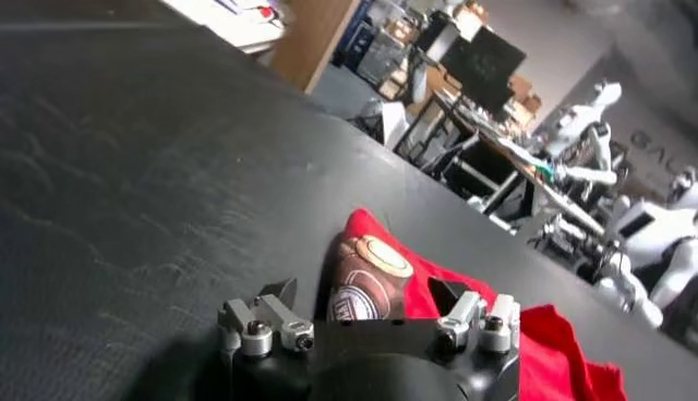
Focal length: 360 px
Q: Can you tell how far point (609, 283) is from the camera?
A: Approximately 174.6 centimeters
Q: Can you tell how far point (601, 173) is from the camera?
A: Approximately 248.3 centimeters
Q: Can you tell how far point (549, 262) is from the camera?
A: Approximately 63.3 centimeters
Q: Can you tell how far point (184, 302) is from the camera?
A: Approximately 17.3 centimeters
Q: Can you tell how far point (226, 158) is from the camera?
A: Approximately 29.2 centimeters
Q: Can you tell how far point (296, 49) is from the camera?
A: Approximately 104.4 centimeters
Q: Where along the depth axis is point (480, 62), counting from the camera?
A: Approximately 204.8 centimeters
Q: Between point (184, 302) and point (601, 173), how far is it?
A: Approximately 296.4 centimeters
